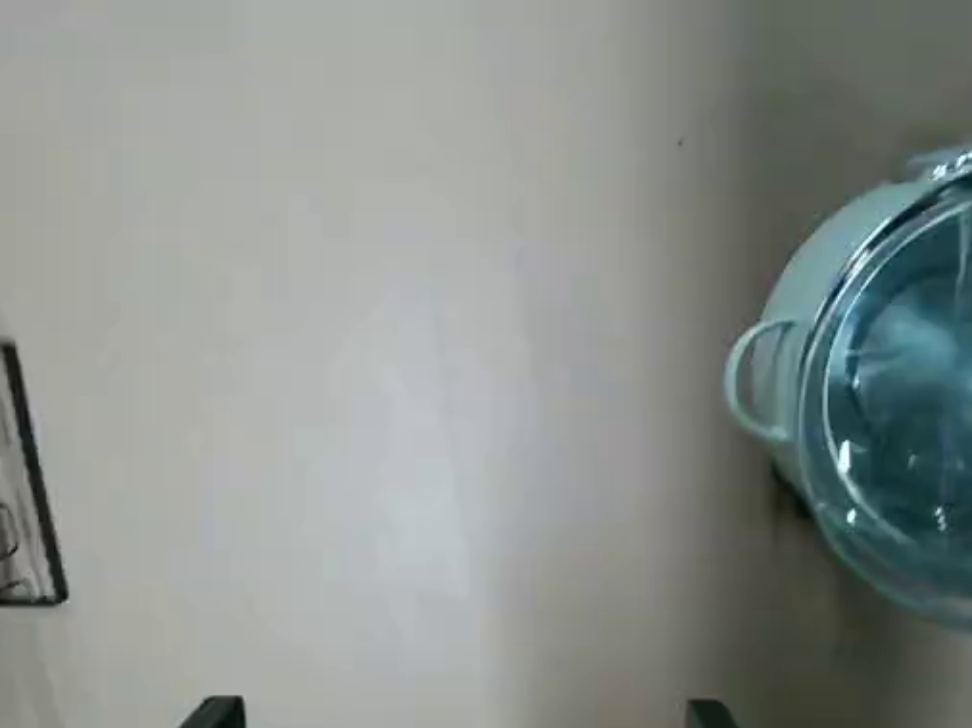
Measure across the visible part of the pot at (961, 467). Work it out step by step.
Real size ≈ 25.5 cm
Edge pixels: (922, 160), (922, 613)
Size in pixels = 613 − 160 = 453 px
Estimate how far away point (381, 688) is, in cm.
63.6
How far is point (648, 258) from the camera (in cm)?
52.1
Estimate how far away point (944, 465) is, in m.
0.478
